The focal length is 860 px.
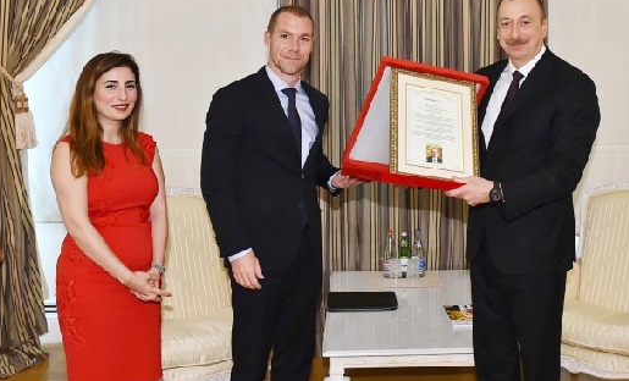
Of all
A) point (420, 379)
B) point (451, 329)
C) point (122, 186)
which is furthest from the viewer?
point (420, 379)

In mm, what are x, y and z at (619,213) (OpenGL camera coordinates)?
(1671, -124, -4626)

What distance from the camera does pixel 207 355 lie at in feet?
13.0

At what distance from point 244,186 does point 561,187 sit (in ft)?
3.87

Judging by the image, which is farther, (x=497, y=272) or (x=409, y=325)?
(x=409, y=325)

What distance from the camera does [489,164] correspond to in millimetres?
3204

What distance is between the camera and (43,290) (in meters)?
5.15

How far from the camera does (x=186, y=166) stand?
5.22m

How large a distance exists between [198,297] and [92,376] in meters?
1.49

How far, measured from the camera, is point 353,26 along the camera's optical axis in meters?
4.98

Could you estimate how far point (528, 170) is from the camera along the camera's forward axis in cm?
313

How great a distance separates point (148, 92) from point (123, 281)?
236cm

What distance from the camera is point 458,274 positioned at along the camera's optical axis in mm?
4894

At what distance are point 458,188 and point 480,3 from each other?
7.21 ft

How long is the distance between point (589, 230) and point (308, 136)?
2.05 metres

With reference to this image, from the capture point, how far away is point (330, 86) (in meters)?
5.00

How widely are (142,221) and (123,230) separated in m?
0.09

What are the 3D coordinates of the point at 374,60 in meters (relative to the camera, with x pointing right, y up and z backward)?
(0.35, 0.76, -5.01)

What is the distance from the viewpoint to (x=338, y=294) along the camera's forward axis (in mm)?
4341

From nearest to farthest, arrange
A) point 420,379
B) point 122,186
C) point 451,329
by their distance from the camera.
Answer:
1. point 122,186
2. point 451,329
3. point 420,379

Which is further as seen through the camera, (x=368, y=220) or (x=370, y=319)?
(x=368, y=220)

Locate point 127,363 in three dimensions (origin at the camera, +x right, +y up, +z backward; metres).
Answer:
(-0.66, -0.61, -3.07)

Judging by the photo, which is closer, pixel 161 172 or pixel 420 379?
pixel 161 172
